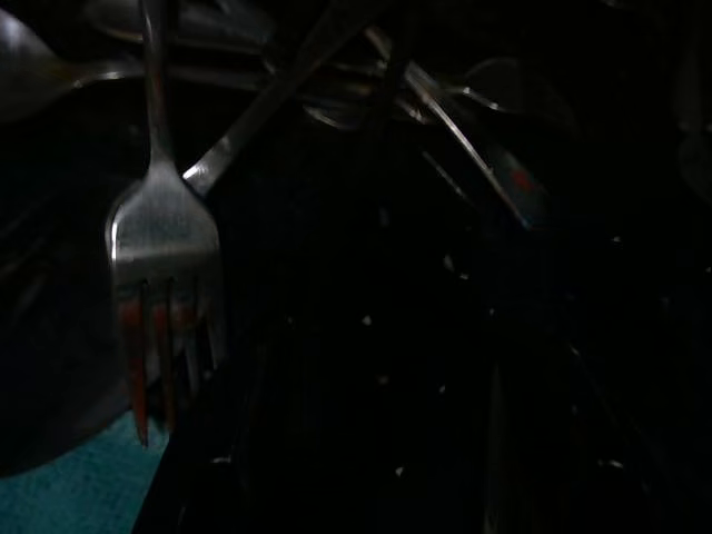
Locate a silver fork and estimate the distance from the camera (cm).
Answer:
(164, 238), 10.5 cm

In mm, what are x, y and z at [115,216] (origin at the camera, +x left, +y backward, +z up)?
(56, -103, 11)

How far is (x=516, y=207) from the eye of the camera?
149mm

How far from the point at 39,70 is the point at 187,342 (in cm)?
8.3

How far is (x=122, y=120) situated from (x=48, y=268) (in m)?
0.040

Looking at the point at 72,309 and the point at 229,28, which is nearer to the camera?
the point at 72,309

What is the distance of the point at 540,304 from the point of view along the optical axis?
0.141 metres

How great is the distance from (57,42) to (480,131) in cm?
12.7

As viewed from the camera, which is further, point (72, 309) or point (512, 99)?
point (512, 99)

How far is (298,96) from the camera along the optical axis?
0.135 m

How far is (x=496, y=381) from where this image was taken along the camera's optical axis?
0.274 ft

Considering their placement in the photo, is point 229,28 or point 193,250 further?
point 229,28

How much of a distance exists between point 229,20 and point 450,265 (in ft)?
0.336

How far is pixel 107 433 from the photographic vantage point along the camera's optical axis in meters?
0.112

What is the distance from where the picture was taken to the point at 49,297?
0.106 m

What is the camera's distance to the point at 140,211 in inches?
4.13

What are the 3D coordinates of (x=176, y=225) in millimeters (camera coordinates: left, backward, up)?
(43, -106, 9)

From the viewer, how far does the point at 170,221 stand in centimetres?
10.6
